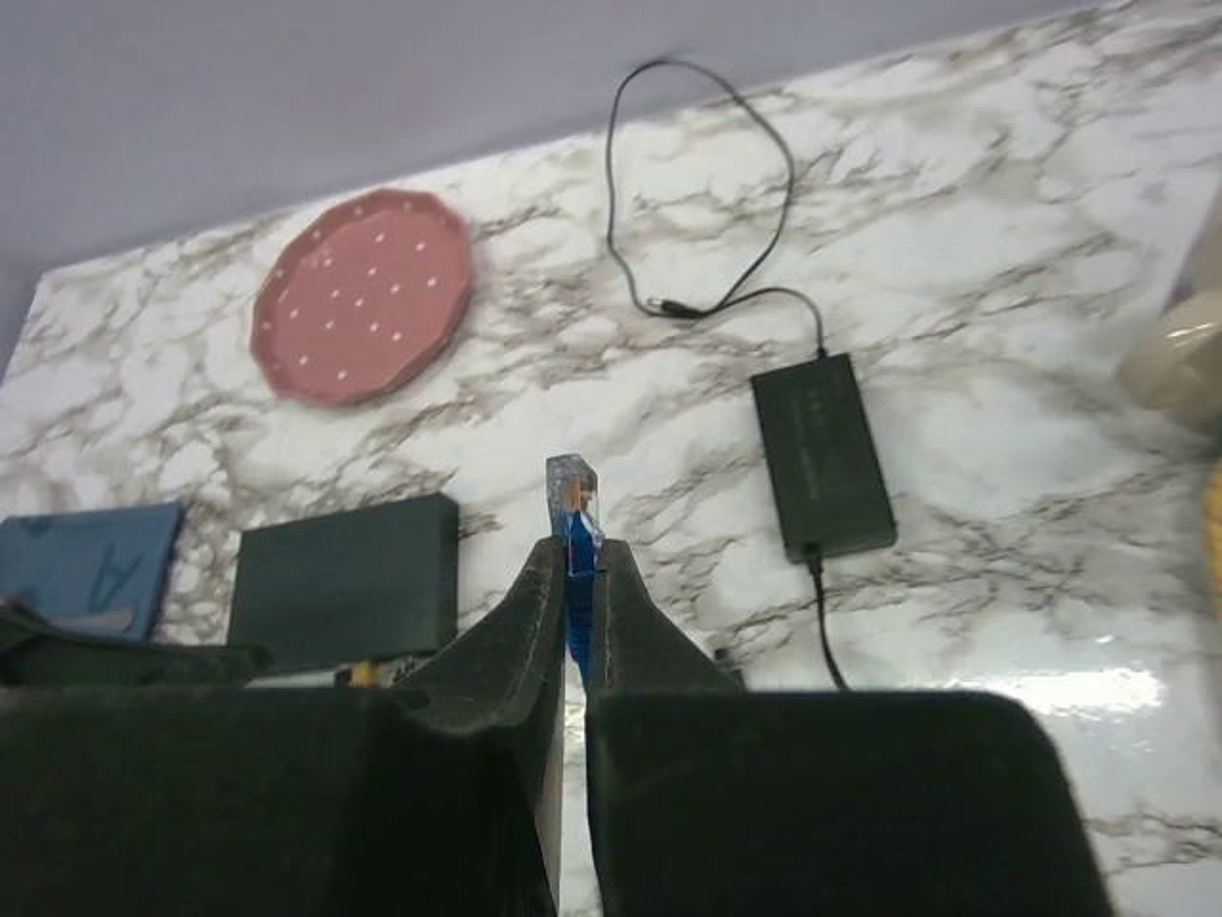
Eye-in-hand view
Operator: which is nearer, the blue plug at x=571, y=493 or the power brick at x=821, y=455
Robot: the blue plug
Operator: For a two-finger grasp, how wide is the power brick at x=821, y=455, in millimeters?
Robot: 55 mm
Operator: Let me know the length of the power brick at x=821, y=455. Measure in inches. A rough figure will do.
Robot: 4 in
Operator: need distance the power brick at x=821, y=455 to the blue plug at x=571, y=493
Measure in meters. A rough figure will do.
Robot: 0.28 m
